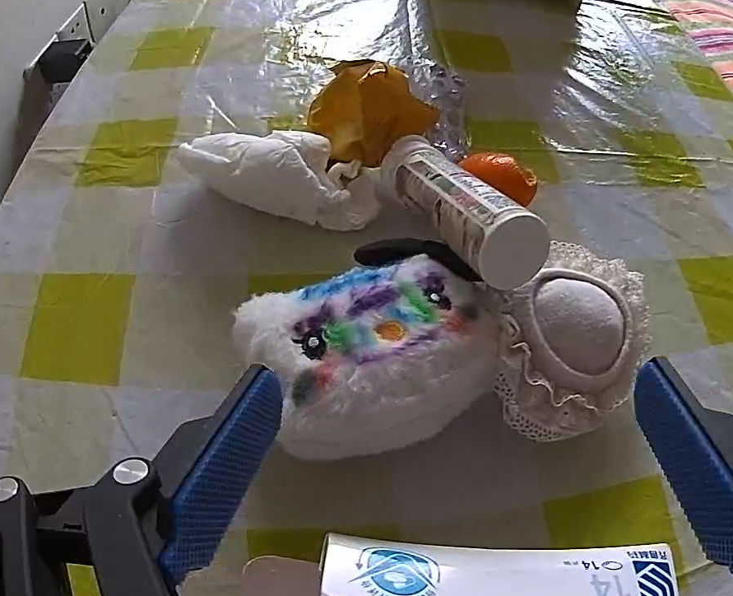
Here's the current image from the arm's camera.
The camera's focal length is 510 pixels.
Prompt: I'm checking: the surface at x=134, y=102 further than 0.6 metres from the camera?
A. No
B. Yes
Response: A

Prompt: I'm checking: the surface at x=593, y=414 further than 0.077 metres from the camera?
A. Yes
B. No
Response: A

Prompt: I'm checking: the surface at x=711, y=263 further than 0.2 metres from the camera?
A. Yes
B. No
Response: A

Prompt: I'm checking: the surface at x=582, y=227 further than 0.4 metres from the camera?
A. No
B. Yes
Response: A

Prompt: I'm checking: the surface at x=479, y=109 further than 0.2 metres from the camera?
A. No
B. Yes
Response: B

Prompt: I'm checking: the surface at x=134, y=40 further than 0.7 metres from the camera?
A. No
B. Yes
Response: A

